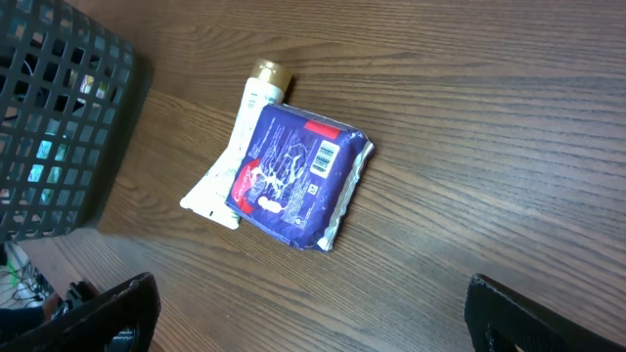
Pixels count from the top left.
If the white tube switched sides relative to the gripper, would it end up on the camera's left? No
Someone told to hand over the left one of the white tube and the purple packet at column 303, row 164, as seen in this photo, gives the white tube. Was that wrong? No
